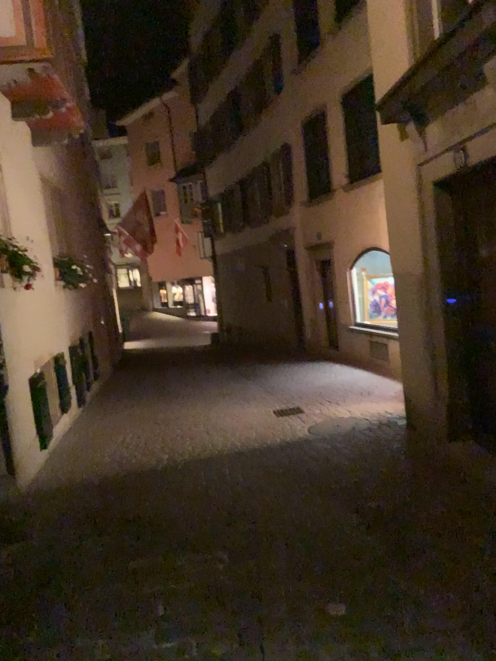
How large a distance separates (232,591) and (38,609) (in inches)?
41.2

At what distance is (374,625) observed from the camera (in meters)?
2.48

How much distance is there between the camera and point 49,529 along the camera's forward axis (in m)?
4.05

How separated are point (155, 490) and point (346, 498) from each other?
168 centimetres

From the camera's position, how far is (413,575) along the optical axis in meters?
2.87

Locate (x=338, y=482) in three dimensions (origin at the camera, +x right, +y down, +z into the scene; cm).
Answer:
(73, 128, 441)

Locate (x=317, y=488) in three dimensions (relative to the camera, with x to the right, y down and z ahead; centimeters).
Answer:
(56, 130, 434)

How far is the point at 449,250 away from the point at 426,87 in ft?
4.31

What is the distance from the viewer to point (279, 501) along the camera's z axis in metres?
4.19

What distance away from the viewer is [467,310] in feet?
15.6

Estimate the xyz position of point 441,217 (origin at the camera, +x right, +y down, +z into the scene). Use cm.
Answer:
(162, -88, 459)

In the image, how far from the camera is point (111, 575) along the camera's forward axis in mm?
3242

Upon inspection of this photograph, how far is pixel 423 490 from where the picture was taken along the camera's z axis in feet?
13.2

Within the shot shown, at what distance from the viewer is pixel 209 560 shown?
3.30m

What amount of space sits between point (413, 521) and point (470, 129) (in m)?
2.68

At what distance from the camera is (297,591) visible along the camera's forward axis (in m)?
2.84
